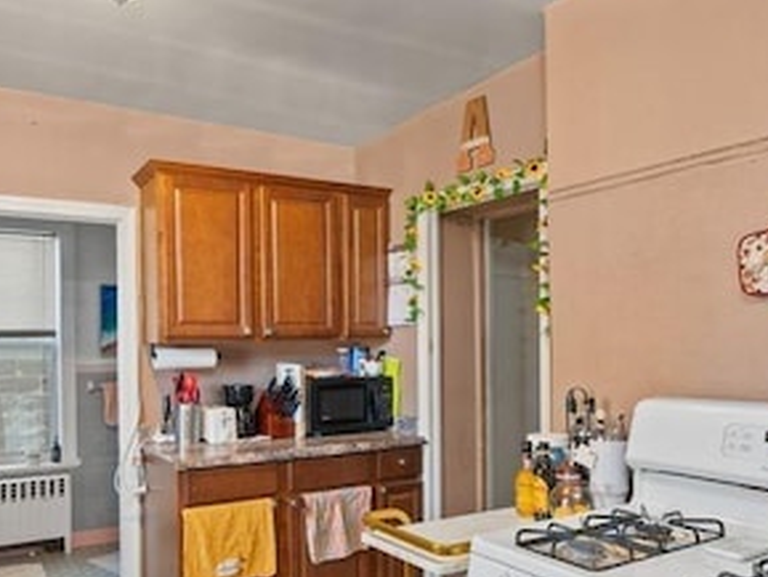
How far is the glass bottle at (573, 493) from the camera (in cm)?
197.9
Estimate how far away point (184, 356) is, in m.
3.35
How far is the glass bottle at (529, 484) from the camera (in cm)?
199.2
